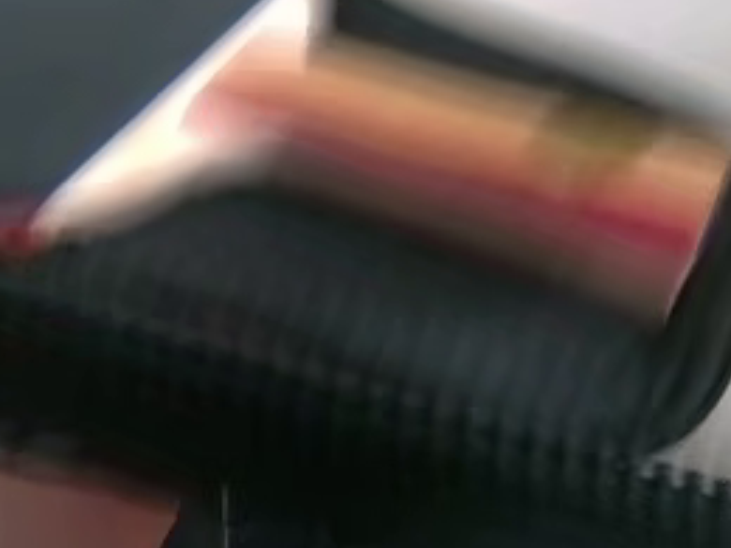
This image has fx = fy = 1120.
> Guess how far the point at (656, 400) is from the lens.
[1] 13.6 cm
[2] 9.7 cm
[3] 19.0 cm
3
> What's the camera depth reading for the point at (440, 189)?
[1] 39.1 cm
[2] 73.9 cm
[3] 20.7 cm
[4] 139.5 cm
3
> How far does the camera sit from the point at (282, 23)?
[1] 34.9 cm
[2] 24.3 cm
2
> What is the true 3D distance from the point at (282, 23) to the point at (628, 274)?
[1] 9.3 cm
[2] 17.6 cm
[3] 63.2 cm
[4] 33.3 cm
1
> Need depth of the point at (628, 274) from the camera.
[1] 80.0 cm
[2] 40.3 cm
[3] 20.3 cm
[4] 158.9 cm
3
> How far off is the point at (403, 403) from whoever took this picture?
[1] 6.8 cm
[2] 3.8 cm
1
> Estimate how far from the lens the point at (566, 307) is.
[1] 20.1 cm
[2] 10.9 cm
1
> I want to know how far the point at (704, 316) is from the camera.
[1] 10.0 cm
[2] 20.6 cm
[3] 14.3 cm
[4] 6.9 cm
2
